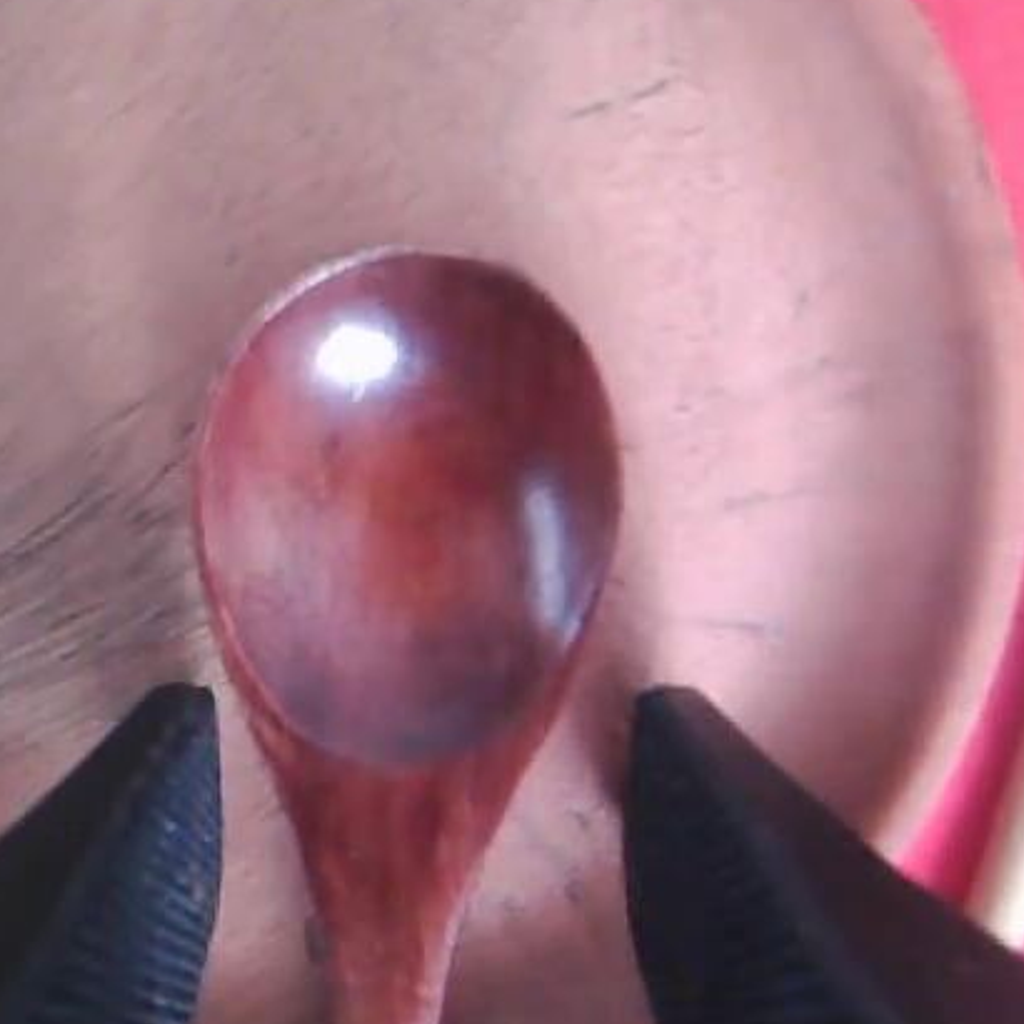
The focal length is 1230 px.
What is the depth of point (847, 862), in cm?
8.5
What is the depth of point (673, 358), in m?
0.126
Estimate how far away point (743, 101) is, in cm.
12.2
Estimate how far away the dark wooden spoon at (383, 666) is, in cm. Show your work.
Physical size ≈ 3.2 cm
Endpoints: (226, 666), (575, 666)
Apparent size = 575 - 226 = 349 px
Depth = focal length × physical size / apparent size = 1230 × 3.2 / 349 = 11.3 cm
